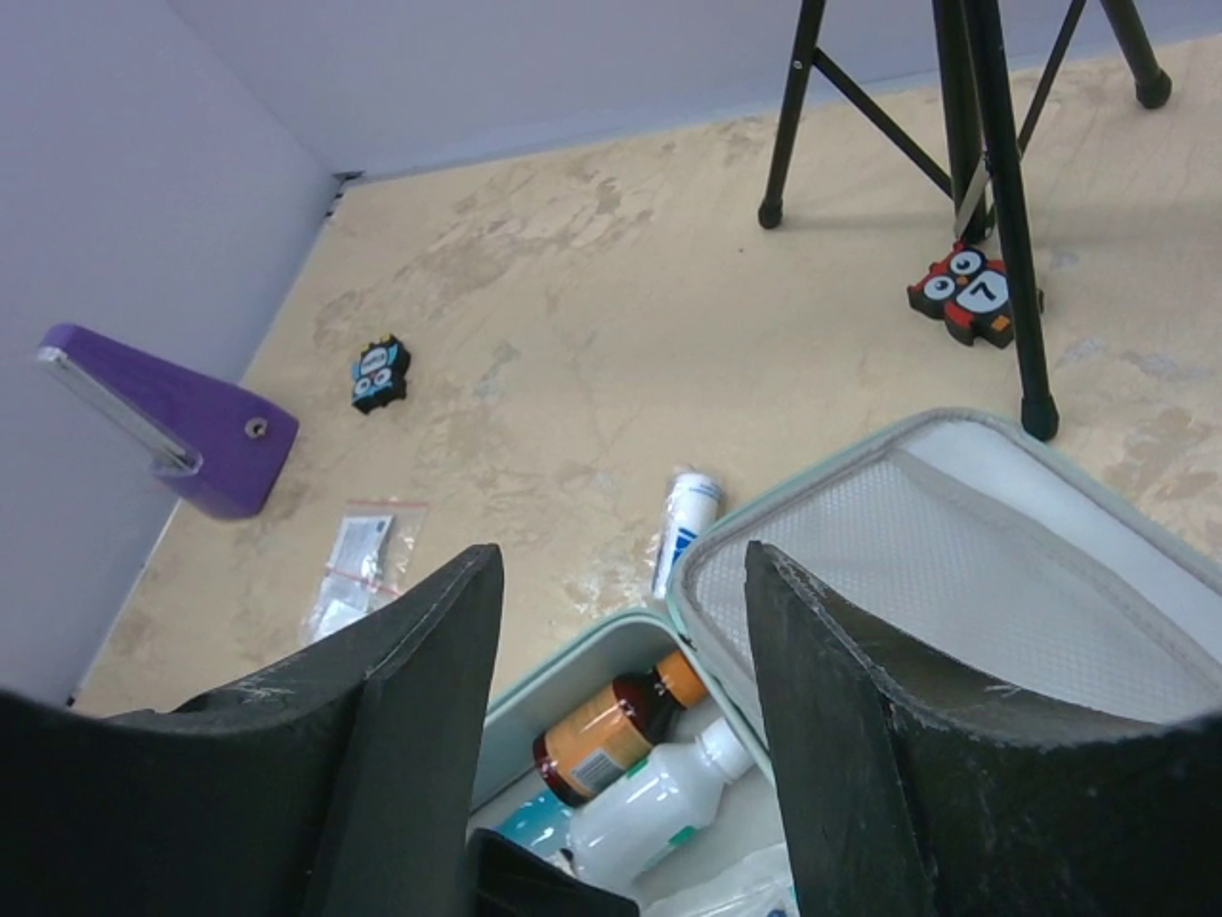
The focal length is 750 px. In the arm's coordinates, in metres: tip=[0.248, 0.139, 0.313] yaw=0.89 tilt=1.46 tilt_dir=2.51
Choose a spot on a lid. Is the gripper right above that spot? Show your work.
Lid: at (732, 759)
Going straight down, the gripper lands at: (885, 794)
Gap right in the image: about -0.064 m
Gap up in the image: about 0.016 m
Image right, in the arm's axes = (cos(yaw), sin(yaw)) = (cos(0.89), sin(0.89)) = (0.629, 0.777)
Image up, in the arm's axes = (-sin(yaw), cos(yaw)) = (-0.777, 0.629)
Move = gap right * image right + gap up * image up = -0.064 * (0.629, 0.777) + 0.016 * (-0.777, 0.629) = (-0.053, -0.040) m
Target = tip + move = (0.248, 0.139) + (-0.053, -0.040) = (0.195, 0.099) m
Length of the move = sqrt((-0.053)^2 + (-0.040)^2) = 0.066 m
Lined up (within 0.02 m)? 0.066 >= 0.02, so no
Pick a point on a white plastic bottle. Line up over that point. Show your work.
White plastic bottle: at (669, 797)
Going straight down, the gripper lands at: (885, 794)
Gap right in the image: about -0.095 m
Gap up in the image: about -0.001 m
Image right, in the arm's axes = (cos(yaw), sin(yaw)) = (cos(0.89), sin(0.89)) = (0.629, 0.777)
Image up, in the arm's axes = (-sin(yaw), cos(yaw)) = (-0.777, 0.629)
Move = gap right * image right + gap up * image up = -0.095 * (0.629, 0.777) + (-0.001) * (-0.777, 0.629) = (-0.059, -0.074) m
Target = tip + move = (0.248, 0.139) + (-0.059, -0.074) = (0.189, 0.065) m
Length of the move = sqrt((-0.059)^2 + (-0.074)^2) = 0.095 m
Lined up to begin with (within 0.02 m)? 0.095 >= 0.02, so no
